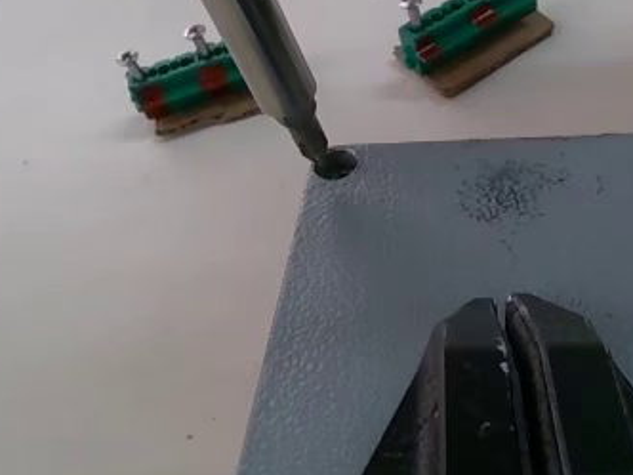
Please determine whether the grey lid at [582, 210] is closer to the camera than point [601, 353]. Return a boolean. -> False
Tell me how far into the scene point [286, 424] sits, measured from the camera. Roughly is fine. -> Approximately 10 cm
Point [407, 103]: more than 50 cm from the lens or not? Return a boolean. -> False
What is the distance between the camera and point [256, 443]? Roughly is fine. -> Approximately 10 cm
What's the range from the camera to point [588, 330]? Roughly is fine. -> Approximately 9 cm
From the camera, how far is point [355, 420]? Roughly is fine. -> Approximately 10 cm
